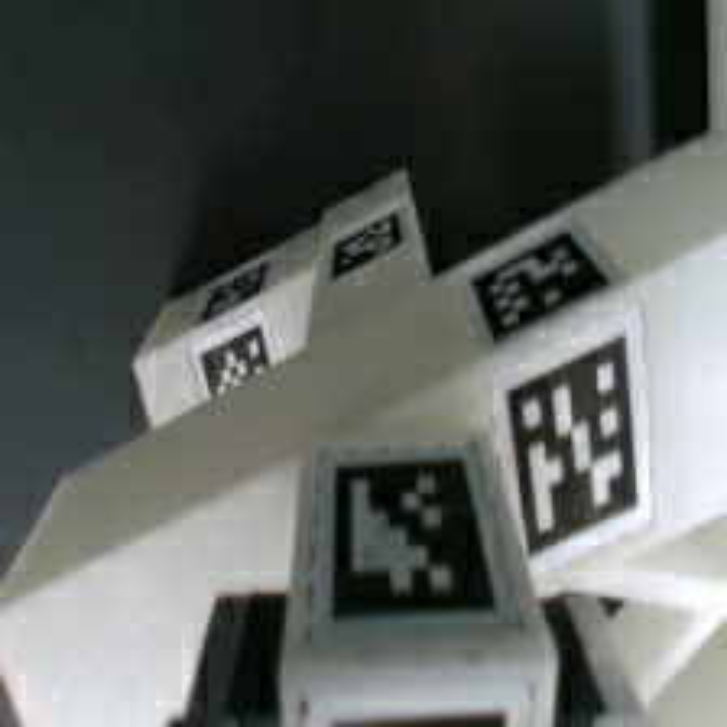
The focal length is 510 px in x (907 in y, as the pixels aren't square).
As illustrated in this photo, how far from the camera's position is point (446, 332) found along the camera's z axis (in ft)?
0.335

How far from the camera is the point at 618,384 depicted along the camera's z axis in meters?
0.095

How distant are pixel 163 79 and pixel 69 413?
0.269 feet

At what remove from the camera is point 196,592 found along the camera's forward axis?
0.321 ft

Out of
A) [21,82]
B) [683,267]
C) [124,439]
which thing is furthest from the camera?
[124,439]

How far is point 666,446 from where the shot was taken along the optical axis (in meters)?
0.098

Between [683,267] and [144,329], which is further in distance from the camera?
[144,329]

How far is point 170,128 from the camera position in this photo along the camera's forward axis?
0.173 m

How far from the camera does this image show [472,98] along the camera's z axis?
0.570 feet

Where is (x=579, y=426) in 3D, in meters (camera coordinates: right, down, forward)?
(0.039, 0.007, 0.096)

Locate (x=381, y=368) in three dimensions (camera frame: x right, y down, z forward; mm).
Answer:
(3, 1, 101)

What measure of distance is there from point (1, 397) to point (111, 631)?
5.09 inches

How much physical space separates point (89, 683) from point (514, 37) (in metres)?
0.156

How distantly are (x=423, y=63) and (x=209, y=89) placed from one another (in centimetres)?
7.1

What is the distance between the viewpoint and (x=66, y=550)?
0.100 m

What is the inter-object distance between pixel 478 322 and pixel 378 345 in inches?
0.81

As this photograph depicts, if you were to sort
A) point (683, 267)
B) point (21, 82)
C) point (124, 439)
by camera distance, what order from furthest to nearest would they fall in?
point (124, 439) > point (21, 82) > point (683, 267)

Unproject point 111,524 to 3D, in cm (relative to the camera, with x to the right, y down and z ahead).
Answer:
(-5.0, 1.8, 10.0)

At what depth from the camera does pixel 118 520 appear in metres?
0.101

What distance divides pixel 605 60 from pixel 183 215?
14.7cm

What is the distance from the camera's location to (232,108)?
0.172 m

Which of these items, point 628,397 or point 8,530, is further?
point 8,530
